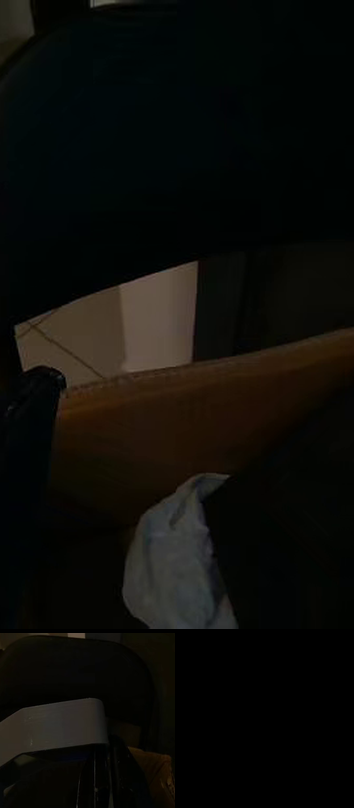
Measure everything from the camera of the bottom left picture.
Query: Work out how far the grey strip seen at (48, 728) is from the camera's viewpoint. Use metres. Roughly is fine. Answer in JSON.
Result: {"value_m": 0.09}
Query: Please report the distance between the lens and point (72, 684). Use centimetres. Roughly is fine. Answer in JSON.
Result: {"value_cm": 37}
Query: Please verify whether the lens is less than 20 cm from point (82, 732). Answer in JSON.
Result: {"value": true}
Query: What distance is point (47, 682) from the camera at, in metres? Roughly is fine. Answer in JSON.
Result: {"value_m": 0.37}
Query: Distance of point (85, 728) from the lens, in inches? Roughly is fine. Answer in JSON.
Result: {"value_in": 3}
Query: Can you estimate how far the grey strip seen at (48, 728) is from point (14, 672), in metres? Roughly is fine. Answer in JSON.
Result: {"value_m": 0.36}
